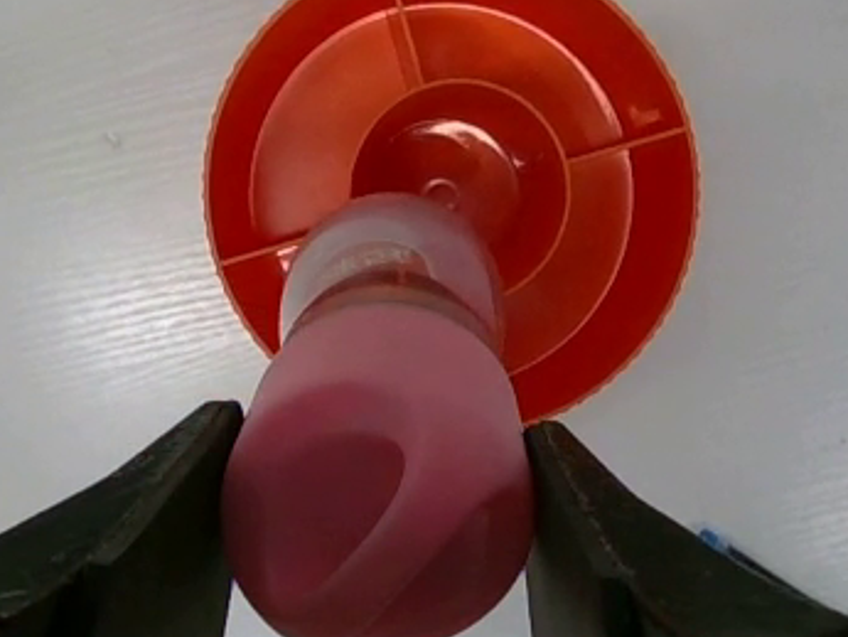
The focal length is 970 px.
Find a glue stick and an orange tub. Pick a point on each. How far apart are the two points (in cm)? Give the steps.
Glue stick: pixel (379, 549), depth ≈ 12.4 cm
Orange tub: pixel (333, 94), depth ≈ 30.6 cm
Gap across the image ≈ 10.4 cm
Depth gap = 30.6 - 12.4 = 18.2 cm
Distance = √(gap across the image² + depth gap²) = √(10.4² + 18.2²) = 21.0 cm
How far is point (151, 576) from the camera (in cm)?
9.8
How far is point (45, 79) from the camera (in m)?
0.374
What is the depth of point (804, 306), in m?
0.393
